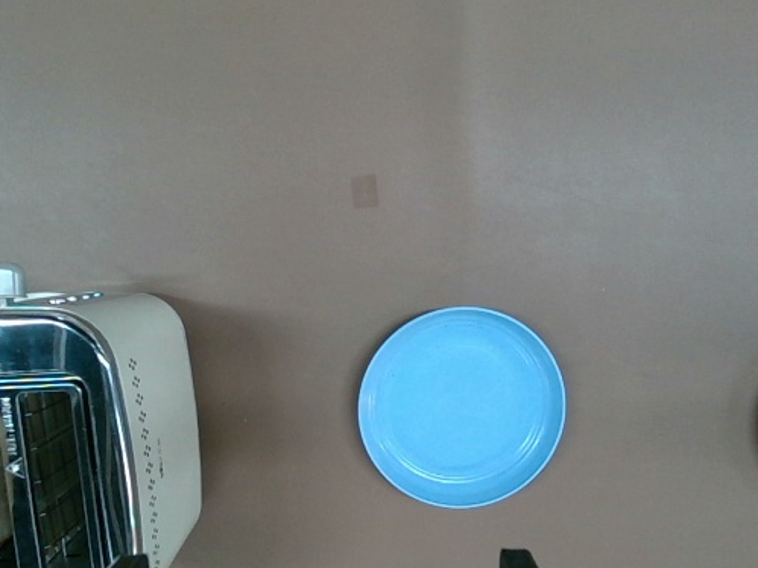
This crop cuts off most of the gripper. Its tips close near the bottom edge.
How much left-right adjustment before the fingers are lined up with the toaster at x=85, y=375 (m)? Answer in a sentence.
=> Compared with the fingertips, the toaster at x=85, y=375 sits off to the side by 0.18 m to the left.
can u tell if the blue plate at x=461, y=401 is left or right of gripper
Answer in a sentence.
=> With the gripper as reference, the blue plate at x=461, y=401 sits to the right.
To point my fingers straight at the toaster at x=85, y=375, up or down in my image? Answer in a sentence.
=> Pointing the TCP at the toaster at x=85, y=375 means moving it in the image up.
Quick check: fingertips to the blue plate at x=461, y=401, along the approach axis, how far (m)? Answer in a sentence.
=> Counting only the direction the gripper points, the blue plate at x=461, y=401 is ahead of the jaw tips by 0.41 m.
